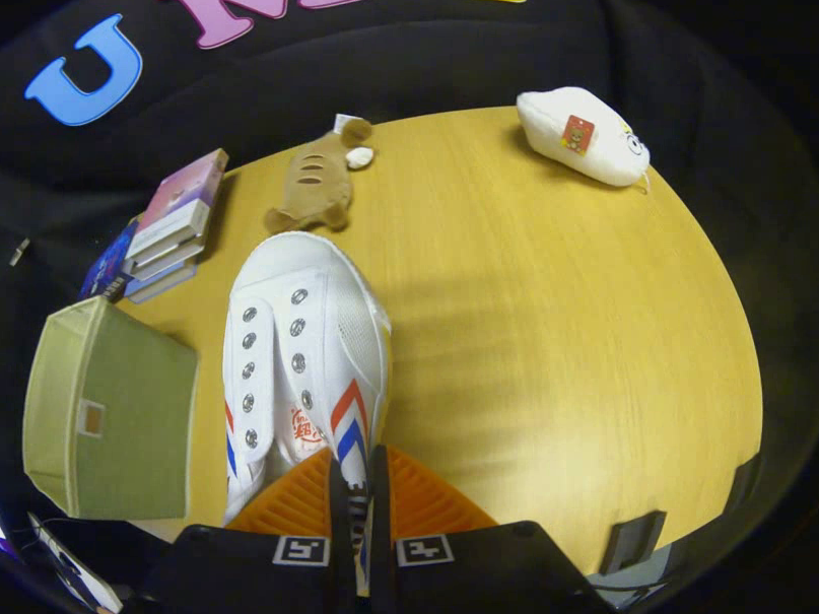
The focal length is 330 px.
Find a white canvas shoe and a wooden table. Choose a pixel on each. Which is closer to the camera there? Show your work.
White canvas shoe: pixel (299, 347), depth ≈ 14.5 cm
Wooden table: pixel (568, 347), depth ≈ 26.4 cm
Depths: 14.5 < 26.4
Closer to the camera: white canvas shoe
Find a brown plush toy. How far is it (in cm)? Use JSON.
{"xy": [315, 189], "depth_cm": 40.4}
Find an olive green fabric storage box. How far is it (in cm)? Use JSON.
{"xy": [112, 417], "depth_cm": 25.5}
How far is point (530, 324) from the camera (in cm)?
28.9
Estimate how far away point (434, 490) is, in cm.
10.1
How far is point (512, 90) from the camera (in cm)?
47.8
